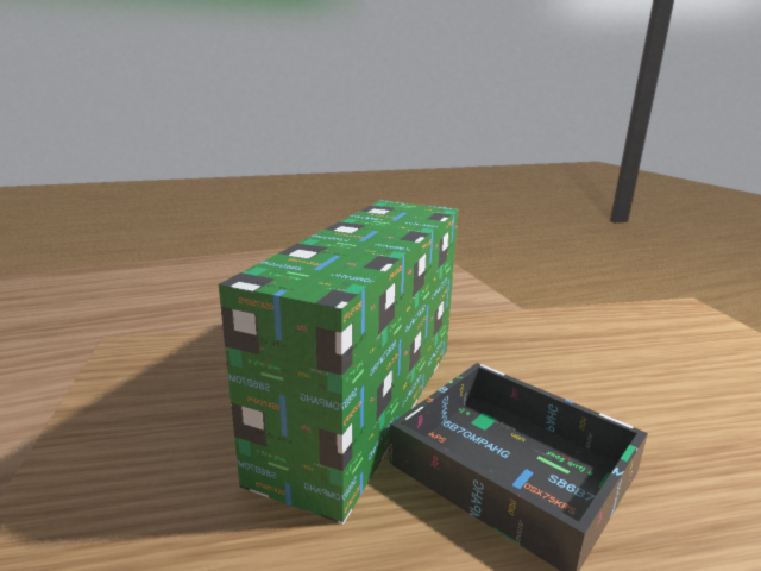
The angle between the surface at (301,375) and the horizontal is 90°.
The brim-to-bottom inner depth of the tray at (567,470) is 2.6 cm.
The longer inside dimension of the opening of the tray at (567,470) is 11.2 cm.
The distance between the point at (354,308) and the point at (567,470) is 18.1 cm.
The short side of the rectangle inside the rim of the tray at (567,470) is 9.2 cm.
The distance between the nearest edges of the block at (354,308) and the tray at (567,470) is 0.5 cm.
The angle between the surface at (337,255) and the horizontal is 0°.
